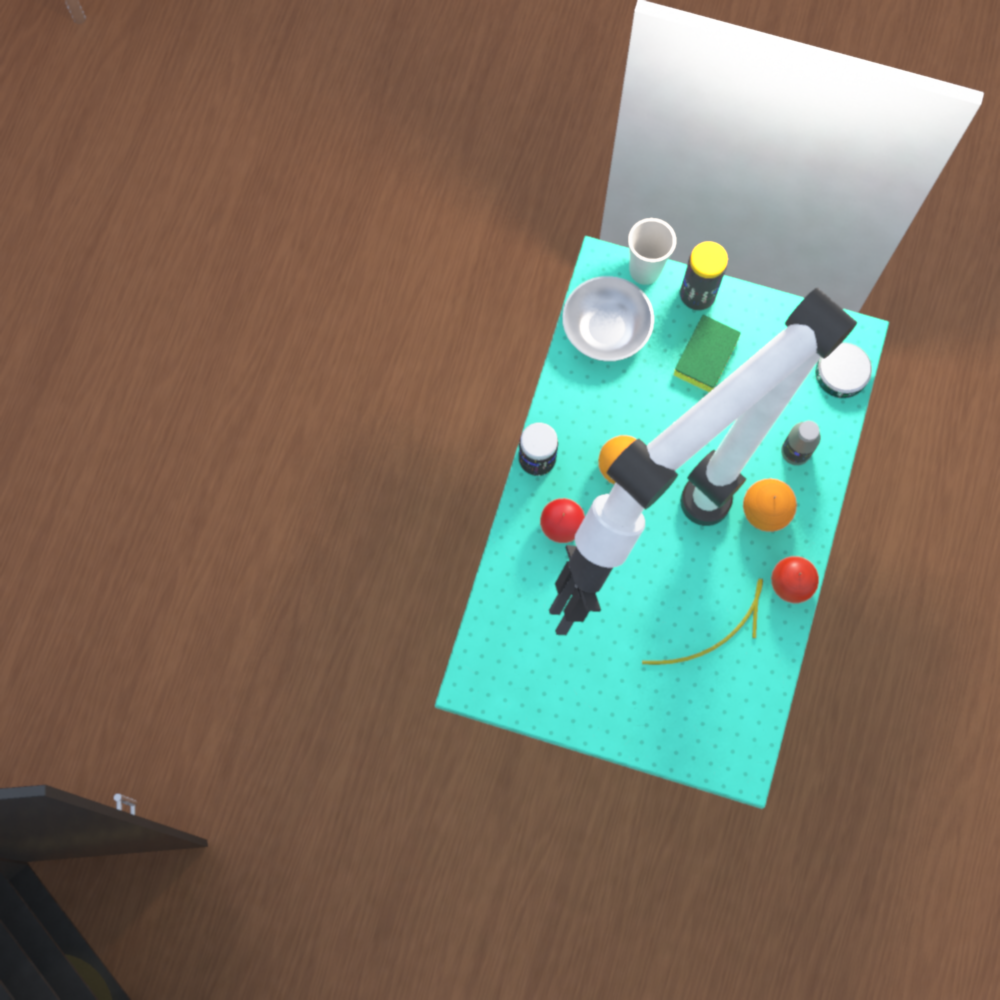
**So how far away from us is the jar at (x=538, y=449) in this picture? Report lengths in feet.**
7.6 ft

**The can at (x=844, y=371) — depth? Report lengths in feet.**
8.0 ft

**Could you work out the distance between the surface at (x=760, y=139) and the surface at (x=923, y=100)? Report lengths in feet.**
1.0 ft

**Where along the depth axis is the surface at (x=662, y=76), counting from the camera? Report lengths in feet.**
8.1 ft

**The jar at (x=538, y=449) to the surface at (x=707, y=374), how far? Report lengths in feet.**
1.0 ft

**how far away is the cup at (x=651, y=247) from the camera in this shot
Report lengths in feet.**
8.1 ft

